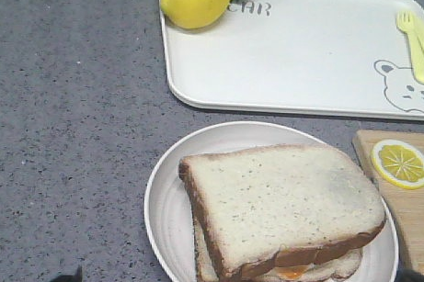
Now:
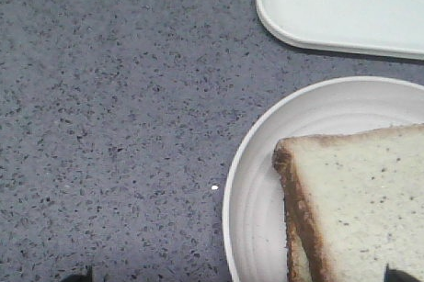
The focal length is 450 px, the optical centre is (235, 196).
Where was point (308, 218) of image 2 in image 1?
[199, 200]
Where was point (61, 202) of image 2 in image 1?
[27, 213]
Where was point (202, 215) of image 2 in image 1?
[132, 217]
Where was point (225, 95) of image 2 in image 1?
[148, 141]
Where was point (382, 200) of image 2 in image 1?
[248, 188]
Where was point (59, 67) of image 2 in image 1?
[24, 127]
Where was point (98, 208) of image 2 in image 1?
[55, 216]
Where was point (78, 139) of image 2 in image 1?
[39, 172]
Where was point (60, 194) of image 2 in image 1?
[26, 208]
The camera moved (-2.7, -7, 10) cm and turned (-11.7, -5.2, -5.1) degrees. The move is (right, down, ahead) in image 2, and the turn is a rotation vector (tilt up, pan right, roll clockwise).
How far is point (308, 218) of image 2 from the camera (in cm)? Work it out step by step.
Match in image 1: (199, 200)
Lens distortion: small
With the camera's turn undone = (199, 200) rotated by (11.7, 5.2, 5.1) degrees = (244, 106)
Disparity in y = 106 - 218 = -112 px
Pixels from centre = 106 - 196 = -90 px
Depth = (focal length * move down - pixels from centre * move ahead) / disparity = (450 * (-7) - (-90) * 10) / (-112) = (-3150 - (-900)) / (-112) = -2250 / (-112) = 20.1 cm
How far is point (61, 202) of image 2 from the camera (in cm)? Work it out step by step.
Match in image 1: (27, 213)
Lens distortion: small
With the camera's turn undone = (27, 213) rotated by (11.7, 5.2, 5.1) degrees = (75, 105)
Disparity in y = 105 - 202 = -97 px
Pixels from centre = 105 - 196 = -91 px
Depth = (focal length * move down - pixels from centre * move ahead) / disparity = (450 * (-7) - (-91) * 10) / (-97) = (-3150 - (-910)) / (-97) = -2240 / (-97) = 23.1 cm
